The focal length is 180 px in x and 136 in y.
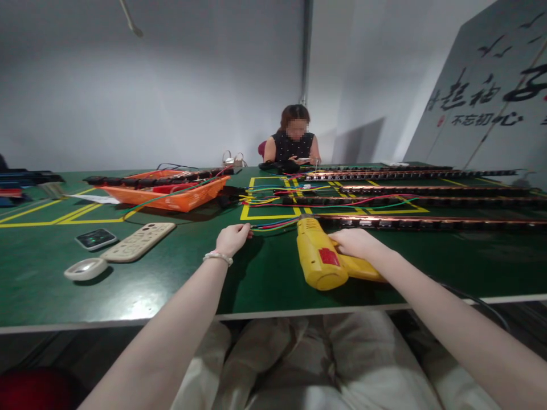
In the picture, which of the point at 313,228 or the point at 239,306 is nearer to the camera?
the point at 239,306

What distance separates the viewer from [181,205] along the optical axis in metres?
0.60

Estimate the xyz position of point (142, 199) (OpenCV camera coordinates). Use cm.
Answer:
(-46.2, -2.6, 66.5)

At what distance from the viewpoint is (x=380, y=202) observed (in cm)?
62.5

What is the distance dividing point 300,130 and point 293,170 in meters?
0.40

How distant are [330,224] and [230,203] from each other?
1.164ft

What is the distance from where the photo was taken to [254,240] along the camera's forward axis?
1.519 feet

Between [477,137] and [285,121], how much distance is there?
114.8 cm

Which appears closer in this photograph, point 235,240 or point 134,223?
point 235,240

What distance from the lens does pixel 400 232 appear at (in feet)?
1.55

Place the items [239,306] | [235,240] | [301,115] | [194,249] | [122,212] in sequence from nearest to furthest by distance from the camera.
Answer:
[239,306], [235,240], [194,249], [122,212], [301,115]

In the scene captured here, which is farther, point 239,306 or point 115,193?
point 115,193

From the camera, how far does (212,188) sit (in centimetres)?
69.1

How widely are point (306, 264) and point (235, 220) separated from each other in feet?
1.05

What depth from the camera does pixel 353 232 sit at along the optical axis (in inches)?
14.03

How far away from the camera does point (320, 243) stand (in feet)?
1.13

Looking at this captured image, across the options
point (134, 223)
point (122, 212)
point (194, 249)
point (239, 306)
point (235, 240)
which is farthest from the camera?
point (122, 212)

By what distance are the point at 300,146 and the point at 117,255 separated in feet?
4.27

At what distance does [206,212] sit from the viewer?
0.63 metres

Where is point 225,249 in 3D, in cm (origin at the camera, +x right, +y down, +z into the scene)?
(-9.4, 11.7, 36.7)

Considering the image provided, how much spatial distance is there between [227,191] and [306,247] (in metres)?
0.49

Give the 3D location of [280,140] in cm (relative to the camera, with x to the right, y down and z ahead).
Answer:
(5.6, -62.1, 132.1)

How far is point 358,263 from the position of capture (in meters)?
0.31
